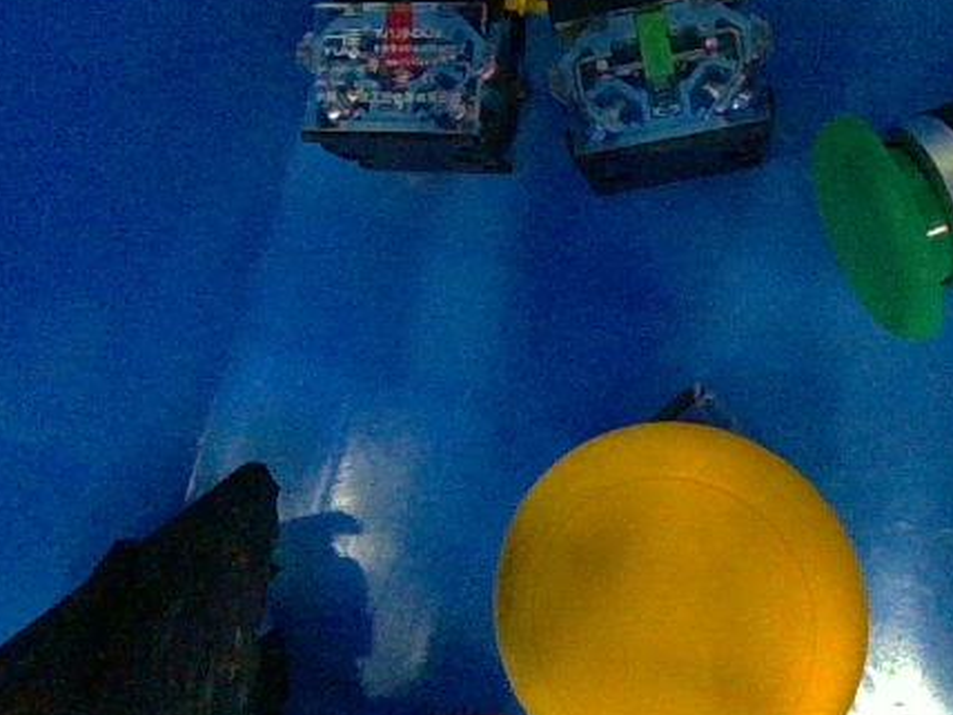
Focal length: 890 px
<question>Sliding the big round yellow button at pixel <682, 620> straight sideways out of the frame, which way is the shorter trip, right or left?</question>
<answer>Right.</answer>
<question>If this photo were printed on thin paper and viewed from the back against a light, which side would the big round yellow button at pixel <682, 620> be on, right or left?</question>
<answer>Left.</answer>
